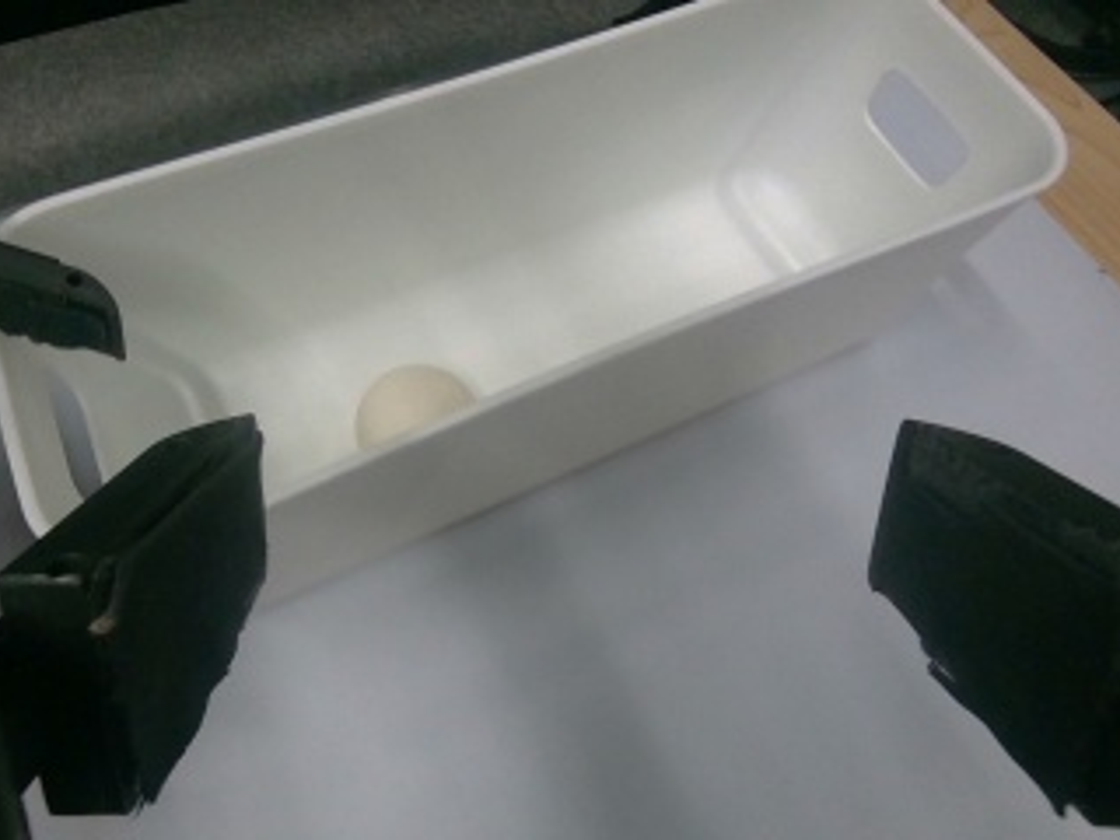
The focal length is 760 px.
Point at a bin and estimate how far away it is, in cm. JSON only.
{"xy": [729, 316], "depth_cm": 18.6}
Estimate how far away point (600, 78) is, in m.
0.23
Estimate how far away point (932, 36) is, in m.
0.23
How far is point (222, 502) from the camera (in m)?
0.08
